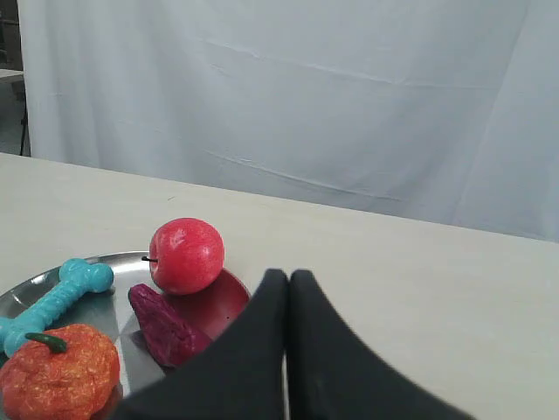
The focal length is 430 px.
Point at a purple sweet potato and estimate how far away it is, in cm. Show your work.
Position in the image: (173, 340)
Edges: (146, 343), (174, 311)
Span in the image = √((174 - 146)² + (343 - 311)²) = 43 px
True span ≈ 3.9 cm
Depth = focal length × true span / span in the image = 430 × 3.9 / 43 = 39.0 cm
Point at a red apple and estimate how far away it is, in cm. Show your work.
Position in the image: (187, 251)
Edges: (150, 265), (223, 245)
Span in the image = √((223 - 150)² + (265 - 245)²) = 76 px
True span ≈ 7.8 cm
Depth = focal length × true span / span in the image = 430 × 7.8 / 76 = 44.1 cm
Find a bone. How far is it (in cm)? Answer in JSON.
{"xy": [80, 277], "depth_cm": 45.2}
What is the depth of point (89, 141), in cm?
105.7
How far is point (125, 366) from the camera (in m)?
0.375
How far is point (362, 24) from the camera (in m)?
0.916
